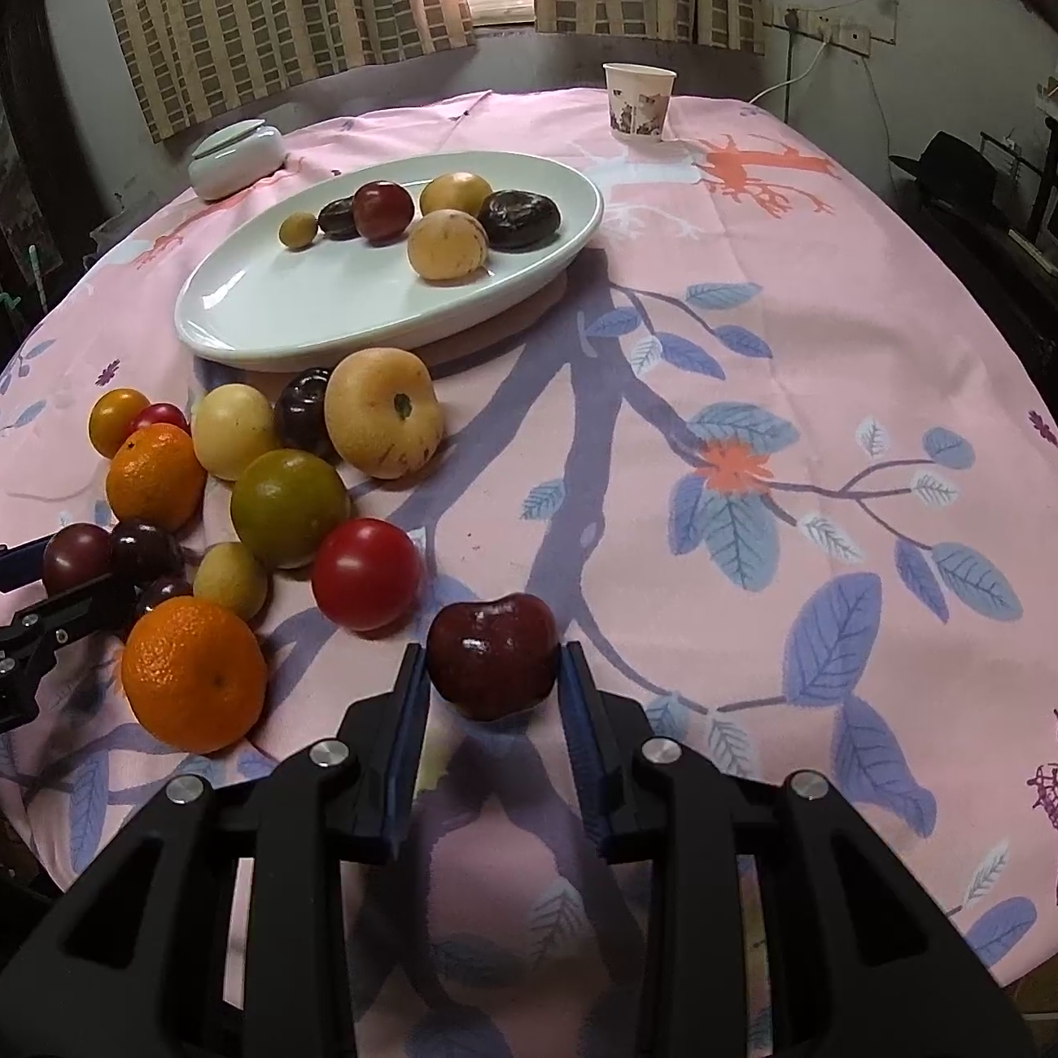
Would you mind estimating how wide the tomato is? Answer in a sentence.
The true width of the tomato is 3.3 centimeters.

Which is nearest the camera out of the tomato and the cherry? Answer in a sentence.
Weighing the tomato against the cherry for camera distance, the nearer is the cherry.

Distance from the cherry at [492, 656] to the tomato at [366, 574]? Answer in a sentence.
The distance separating the tomato and the cherry is roughly 4.3 centimeters.

